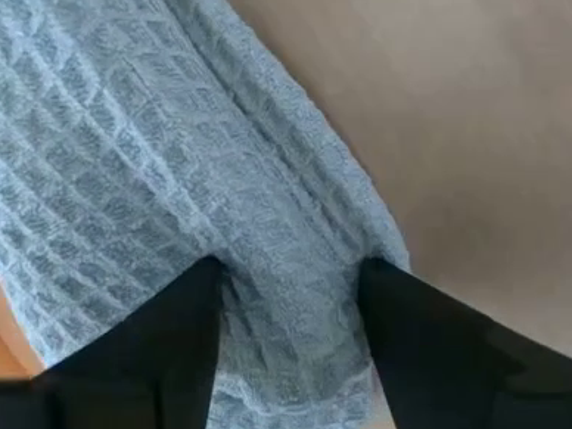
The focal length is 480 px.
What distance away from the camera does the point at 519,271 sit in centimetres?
9.8

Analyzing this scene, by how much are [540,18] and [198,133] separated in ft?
0.21

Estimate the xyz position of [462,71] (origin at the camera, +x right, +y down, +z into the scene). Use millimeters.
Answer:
(32, -26, 90)

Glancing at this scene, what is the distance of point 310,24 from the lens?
0.323 ft

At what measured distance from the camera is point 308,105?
9.8 cm

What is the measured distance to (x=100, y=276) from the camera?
0.339ft

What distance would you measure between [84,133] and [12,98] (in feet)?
0.06

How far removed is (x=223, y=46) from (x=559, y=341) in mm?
90

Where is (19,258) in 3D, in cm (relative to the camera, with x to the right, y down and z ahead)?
(-6.0, 1.0, 10.5)

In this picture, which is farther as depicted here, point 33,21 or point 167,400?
point 33,21

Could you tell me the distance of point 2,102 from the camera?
9.5 centimetres

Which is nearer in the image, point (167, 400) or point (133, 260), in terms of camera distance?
point (167, 400)

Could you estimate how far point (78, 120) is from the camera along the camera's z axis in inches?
3.75

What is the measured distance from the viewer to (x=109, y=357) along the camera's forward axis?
61mm

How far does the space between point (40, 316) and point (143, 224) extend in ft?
0.12

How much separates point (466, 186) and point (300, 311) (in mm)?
41

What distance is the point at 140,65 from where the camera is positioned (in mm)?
92

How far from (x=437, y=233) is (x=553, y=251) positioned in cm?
2.1

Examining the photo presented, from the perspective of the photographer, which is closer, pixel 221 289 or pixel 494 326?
pixel 494 326

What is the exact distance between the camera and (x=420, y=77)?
9.3cm

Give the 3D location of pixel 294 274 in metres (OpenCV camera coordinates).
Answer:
(0.001, 0.012, 0.098)
